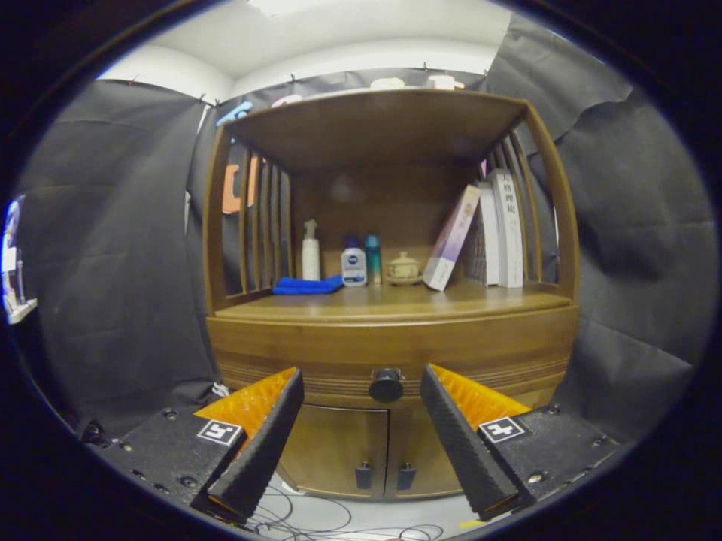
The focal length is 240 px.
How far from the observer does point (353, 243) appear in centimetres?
59.7

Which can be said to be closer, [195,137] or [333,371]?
[333,371]

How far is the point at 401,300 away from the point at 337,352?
0.151 metres

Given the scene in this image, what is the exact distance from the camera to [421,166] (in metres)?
0.594

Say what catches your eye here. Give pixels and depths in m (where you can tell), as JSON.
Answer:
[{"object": "drawer", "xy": [391, 353], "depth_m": 0.273}, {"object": "countertop", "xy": [395, 302]}]

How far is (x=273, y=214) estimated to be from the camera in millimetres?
550

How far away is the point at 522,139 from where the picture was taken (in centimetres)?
73.2

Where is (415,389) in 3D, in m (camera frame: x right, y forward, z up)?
(0.069, 0.267, -0.174)

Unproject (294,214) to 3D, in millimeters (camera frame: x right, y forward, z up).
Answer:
(-188, 650, 182)

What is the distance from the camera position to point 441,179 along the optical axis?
1.938 feet

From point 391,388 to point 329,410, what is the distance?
4.78 inches

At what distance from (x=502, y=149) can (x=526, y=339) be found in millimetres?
444

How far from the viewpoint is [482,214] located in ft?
1.417

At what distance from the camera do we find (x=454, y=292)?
407mm

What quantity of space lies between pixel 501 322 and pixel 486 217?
27.5 centimetres

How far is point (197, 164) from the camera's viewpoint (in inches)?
35.06

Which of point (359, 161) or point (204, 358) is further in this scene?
point (204, 358)

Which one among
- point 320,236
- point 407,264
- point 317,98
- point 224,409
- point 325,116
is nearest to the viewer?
point 224,409
